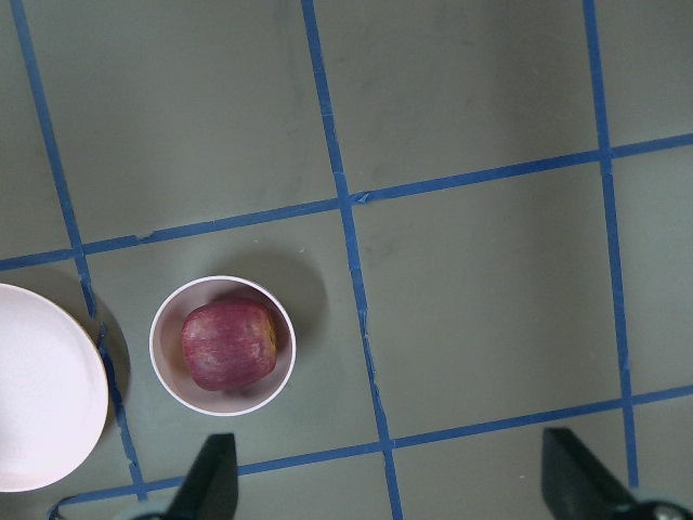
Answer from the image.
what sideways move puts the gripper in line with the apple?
Left by 10.8 centimetres.
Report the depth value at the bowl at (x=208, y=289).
43.5 centimetres.
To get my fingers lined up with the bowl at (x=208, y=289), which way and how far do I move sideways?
Left by 13.6 centimetres.
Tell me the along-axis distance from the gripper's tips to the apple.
23.4 centimetres.
